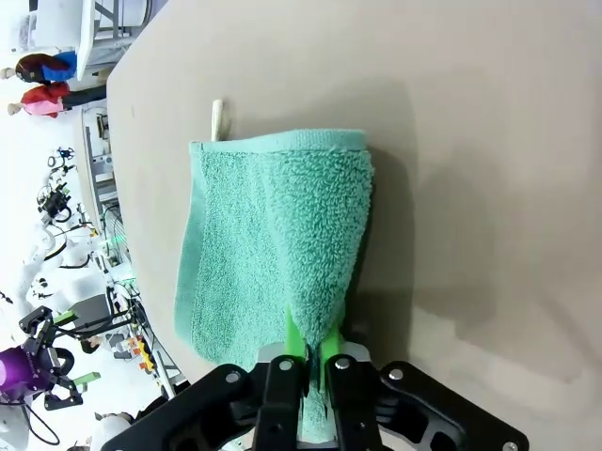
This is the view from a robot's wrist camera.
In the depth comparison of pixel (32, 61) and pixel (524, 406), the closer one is pixel (524, 406).
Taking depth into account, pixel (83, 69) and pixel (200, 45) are 1238 millimeters apart.
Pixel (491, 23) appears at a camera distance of 90 millimeters.
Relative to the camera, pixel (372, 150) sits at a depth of 147 millimeters.
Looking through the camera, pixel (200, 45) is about 242 millimeters away.
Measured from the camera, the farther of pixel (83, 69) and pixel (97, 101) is pixel (97, 101).
